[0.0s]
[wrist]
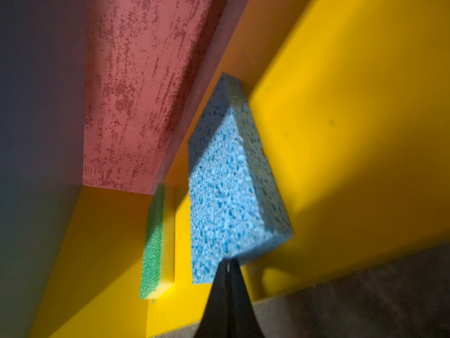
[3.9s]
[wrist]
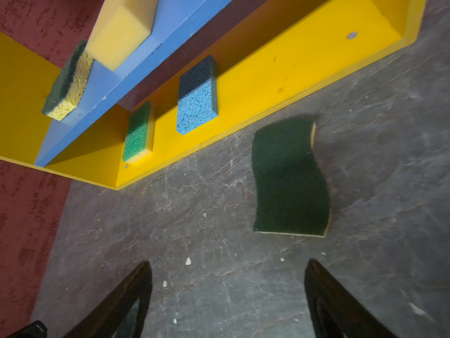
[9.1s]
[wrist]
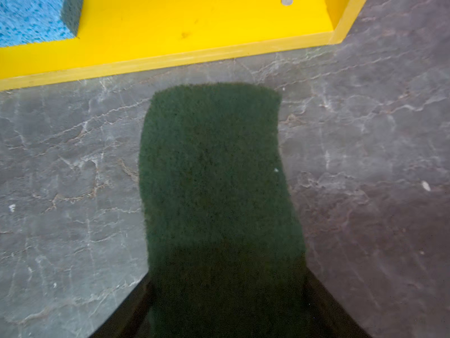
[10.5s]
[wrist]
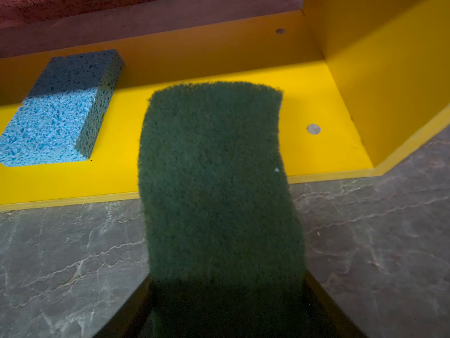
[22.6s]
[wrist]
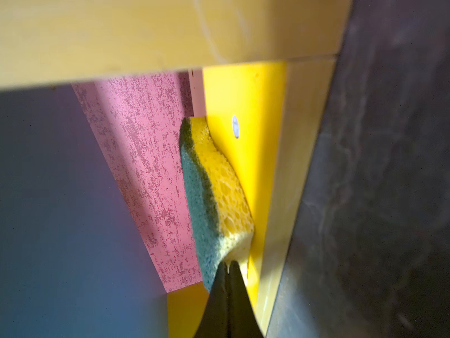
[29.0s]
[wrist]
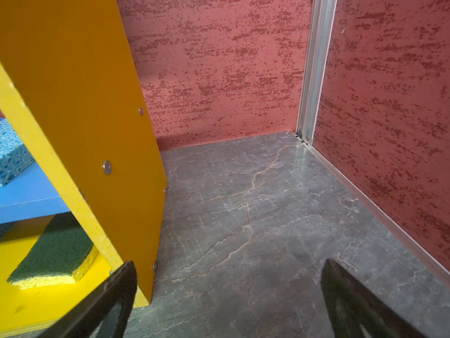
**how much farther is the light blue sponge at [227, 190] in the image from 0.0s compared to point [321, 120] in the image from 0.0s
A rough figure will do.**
1 inch

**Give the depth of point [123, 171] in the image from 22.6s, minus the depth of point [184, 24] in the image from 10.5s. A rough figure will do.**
6 inches

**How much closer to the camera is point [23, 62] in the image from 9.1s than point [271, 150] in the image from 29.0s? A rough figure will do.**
10 inches

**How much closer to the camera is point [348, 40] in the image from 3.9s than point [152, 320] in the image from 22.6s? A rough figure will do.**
4 inches

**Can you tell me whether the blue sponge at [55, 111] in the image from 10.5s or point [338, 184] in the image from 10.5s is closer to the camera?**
point [338, 184] in the image from 10.5s

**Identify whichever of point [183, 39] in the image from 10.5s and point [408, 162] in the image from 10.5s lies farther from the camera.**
point [183, 39] in the image from 10.5s

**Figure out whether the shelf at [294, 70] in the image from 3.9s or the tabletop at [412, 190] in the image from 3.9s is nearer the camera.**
the tabletop

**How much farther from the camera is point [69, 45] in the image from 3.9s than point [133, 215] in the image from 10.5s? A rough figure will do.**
13 inches

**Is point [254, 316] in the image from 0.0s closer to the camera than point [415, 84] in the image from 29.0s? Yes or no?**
yes

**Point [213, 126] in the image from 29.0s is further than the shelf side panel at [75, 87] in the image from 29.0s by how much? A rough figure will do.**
14 inches

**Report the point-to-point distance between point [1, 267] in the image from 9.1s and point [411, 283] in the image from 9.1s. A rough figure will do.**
10 inches

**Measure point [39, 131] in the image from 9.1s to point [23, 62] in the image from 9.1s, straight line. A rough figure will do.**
2 inches

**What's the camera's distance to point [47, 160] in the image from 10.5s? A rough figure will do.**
6 inches

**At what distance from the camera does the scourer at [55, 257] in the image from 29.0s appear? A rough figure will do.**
8 inches

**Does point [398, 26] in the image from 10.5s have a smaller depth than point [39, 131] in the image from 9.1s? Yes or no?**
yes

